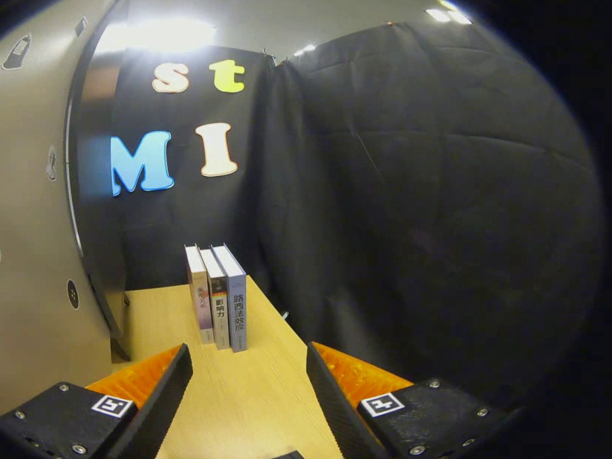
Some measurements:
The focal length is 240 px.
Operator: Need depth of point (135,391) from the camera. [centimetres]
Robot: 5.9 cm
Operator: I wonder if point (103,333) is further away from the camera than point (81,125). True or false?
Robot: True
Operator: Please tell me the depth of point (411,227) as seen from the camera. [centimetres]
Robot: 64.6 cm
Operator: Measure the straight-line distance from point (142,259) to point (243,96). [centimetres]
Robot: 103.5 cm
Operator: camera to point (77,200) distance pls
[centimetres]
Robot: 21.5 cm
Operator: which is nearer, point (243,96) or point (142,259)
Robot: Point (142,259)
